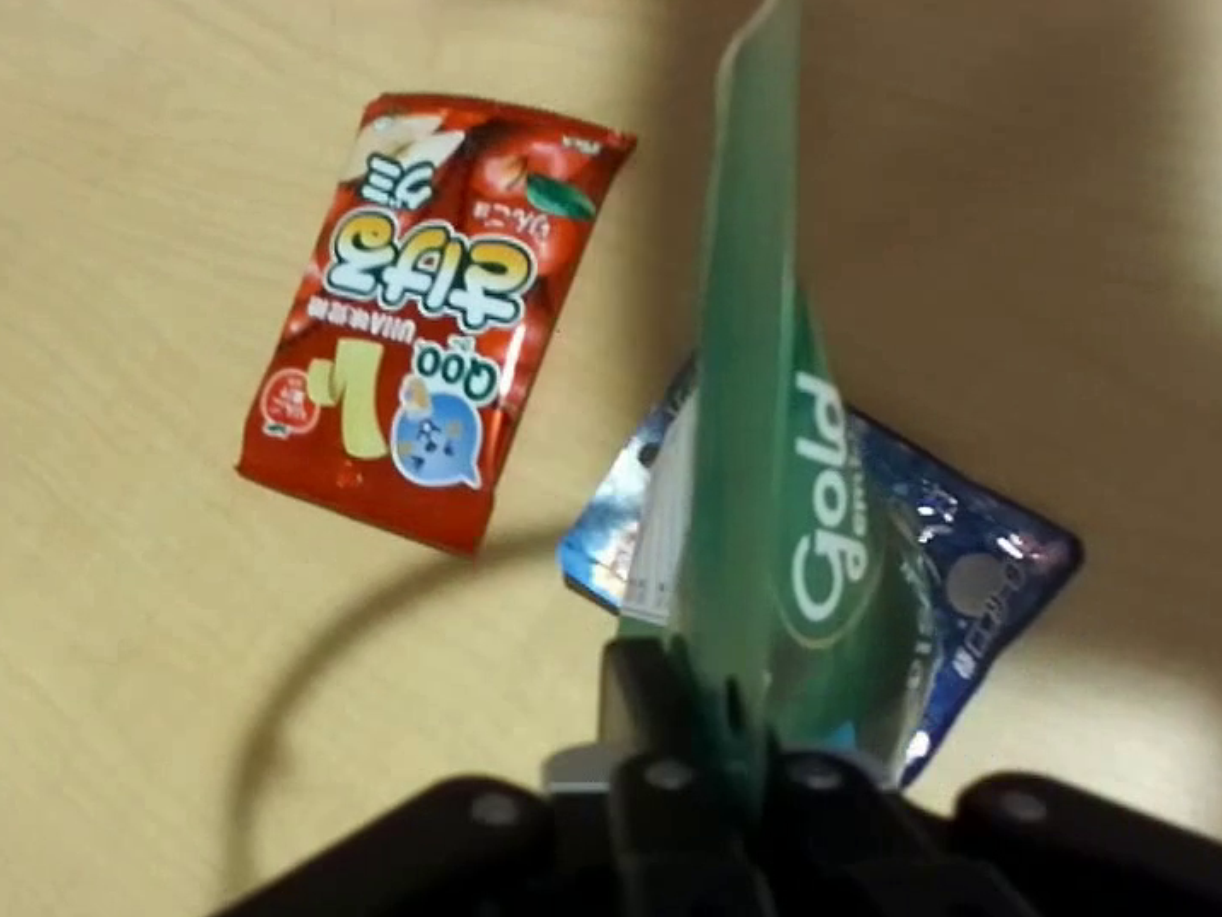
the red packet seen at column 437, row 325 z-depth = 41cm
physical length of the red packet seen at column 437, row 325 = 15cm
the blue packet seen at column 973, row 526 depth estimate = 34cm
